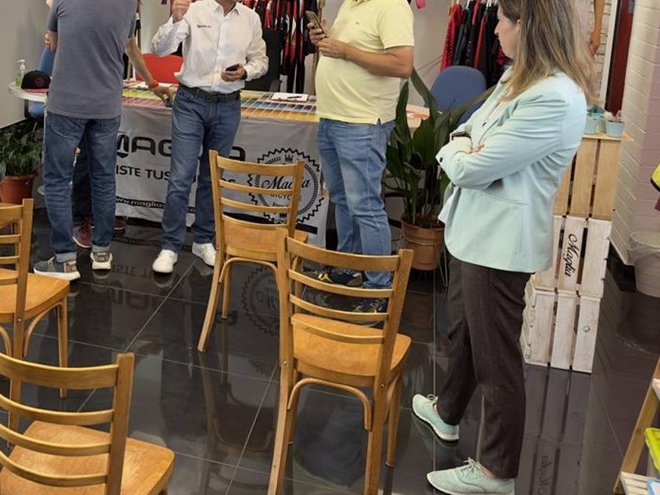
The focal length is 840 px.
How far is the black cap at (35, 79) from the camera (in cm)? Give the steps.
Edges: (21, 79), (50, 79)
Actual size ≈ 17.1 cm
Size in the image = 50 - 21 = 29 px
Depth = focal length × actual size / size in the image = 840 × 17.1 / 29 = 495.3 cm
